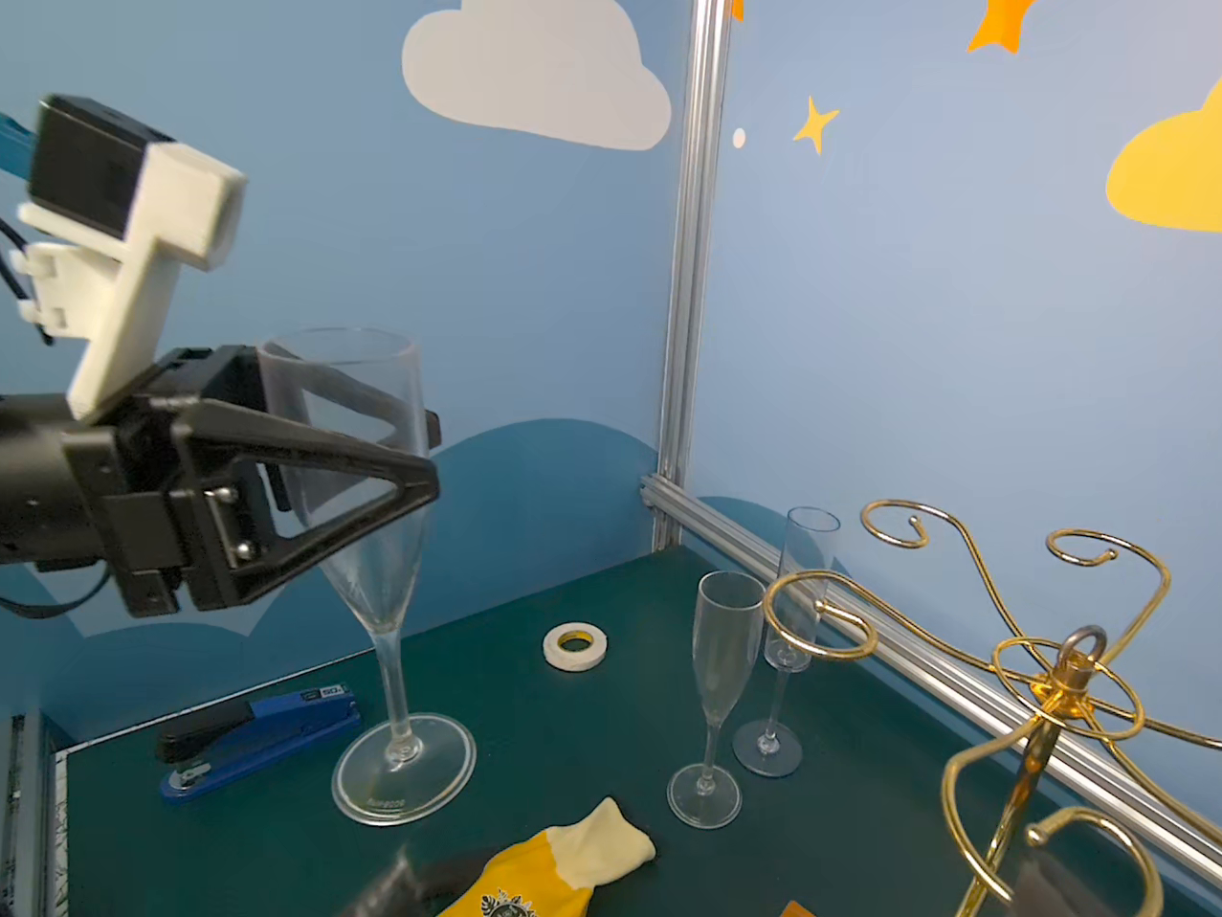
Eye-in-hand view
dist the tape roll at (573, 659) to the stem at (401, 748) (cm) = 21.6
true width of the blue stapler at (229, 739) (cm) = 6.2
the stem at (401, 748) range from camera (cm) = 58.2
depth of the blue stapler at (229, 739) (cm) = 58.1
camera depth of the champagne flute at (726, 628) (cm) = 49.8
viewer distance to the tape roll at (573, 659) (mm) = 755
